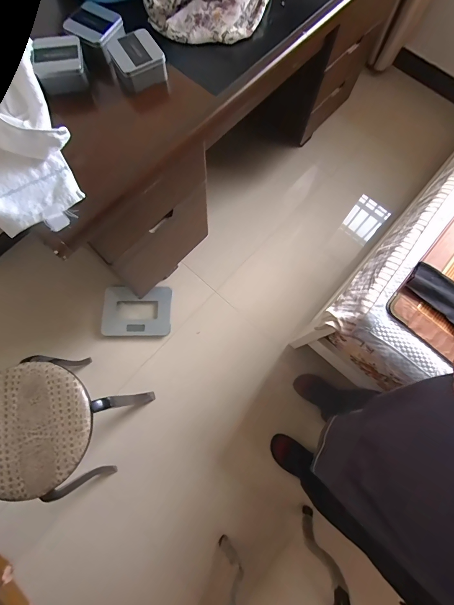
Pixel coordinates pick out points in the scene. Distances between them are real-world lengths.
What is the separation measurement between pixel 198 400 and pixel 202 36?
1478 mm

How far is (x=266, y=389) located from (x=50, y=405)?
1.21 metres

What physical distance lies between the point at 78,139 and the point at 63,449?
0.69 metres

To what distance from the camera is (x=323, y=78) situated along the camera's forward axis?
114.3 centimetres

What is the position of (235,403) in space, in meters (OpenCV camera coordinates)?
(0.045, 0.561, 1.682)

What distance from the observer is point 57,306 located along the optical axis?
1704 mm

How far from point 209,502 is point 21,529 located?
694mm

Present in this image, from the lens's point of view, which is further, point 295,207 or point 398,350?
point 295,207

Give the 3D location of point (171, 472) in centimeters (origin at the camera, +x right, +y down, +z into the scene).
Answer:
(-24.8, 75.8, 135.9)

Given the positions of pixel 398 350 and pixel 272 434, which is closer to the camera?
pixel 398 350

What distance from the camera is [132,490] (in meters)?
1.23

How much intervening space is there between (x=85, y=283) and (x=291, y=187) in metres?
1.63

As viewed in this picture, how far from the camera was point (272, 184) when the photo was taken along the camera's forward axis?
2.27 meters

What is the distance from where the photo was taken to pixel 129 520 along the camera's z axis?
1153mm

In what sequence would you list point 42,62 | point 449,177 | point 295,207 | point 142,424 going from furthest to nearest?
point 295,207 > point 142,424 > point 449,177 > point 42,62

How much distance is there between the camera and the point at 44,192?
53.1 centimetres

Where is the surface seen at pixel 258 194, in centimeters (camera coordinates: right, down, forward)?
(23.8, -82.5, 232.0)

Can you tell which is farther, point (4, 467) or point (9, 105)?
point (4, 467)

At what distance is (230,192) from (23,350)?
169.1 centimetres

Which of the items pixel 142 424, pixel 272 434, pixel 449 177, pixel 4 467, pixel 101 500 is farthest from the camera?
pixel 272 434

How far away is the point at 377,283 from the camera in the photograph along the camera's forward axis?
2.673 feet

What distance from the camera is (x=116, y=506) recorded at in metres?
1.17

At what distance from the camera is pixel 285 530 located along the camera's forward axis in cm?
131.4
